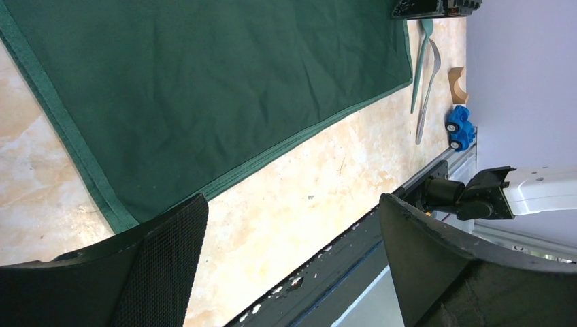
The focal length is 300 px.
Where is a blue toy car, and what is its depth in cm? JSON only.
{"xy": [459, 127], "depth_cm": 61.5}
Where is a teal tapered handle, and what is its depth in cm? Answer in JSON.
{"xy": [425, 41], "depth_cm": 51.6}
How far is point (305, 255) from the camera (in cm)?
37.3
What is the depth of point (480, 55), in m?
0.693
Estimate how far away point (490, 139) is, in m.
0.753
